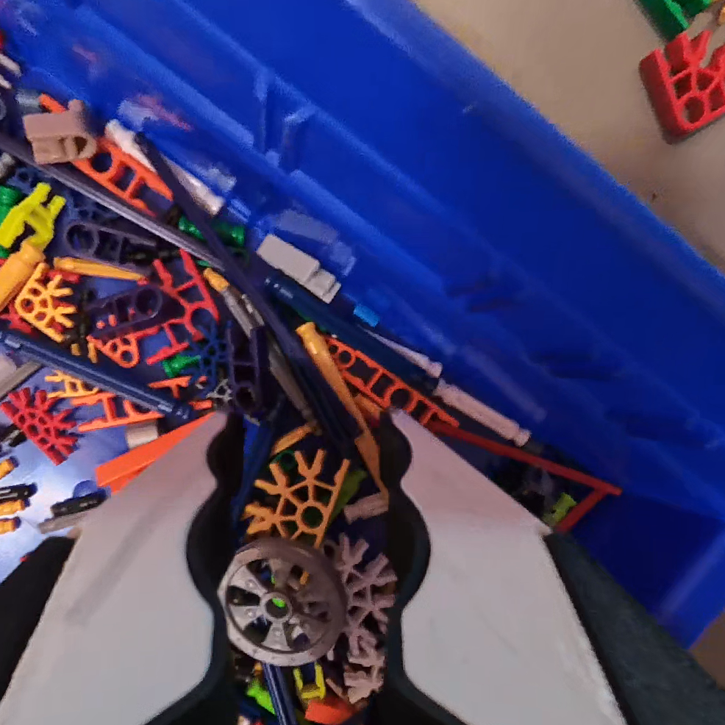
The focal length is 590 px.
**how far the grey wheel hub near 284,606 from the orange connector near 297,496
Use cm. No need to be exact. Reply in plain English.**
As the crow flies, the grey wheel hub near 284,606 to the orange connector near 297,496 is 3 centimeters.

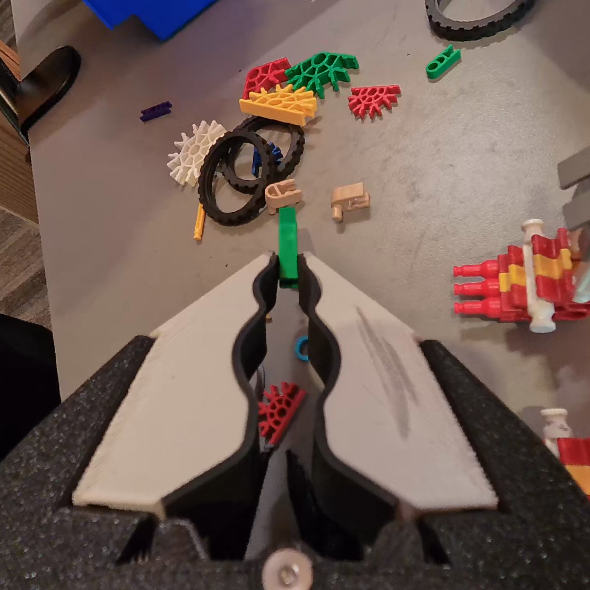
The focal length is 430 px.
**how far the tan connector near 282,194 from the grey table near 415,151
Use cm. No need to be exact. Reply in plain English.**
As the crow flies, the tan connector near 282,194 to the grey table near 415,151 is 6 centimeters.

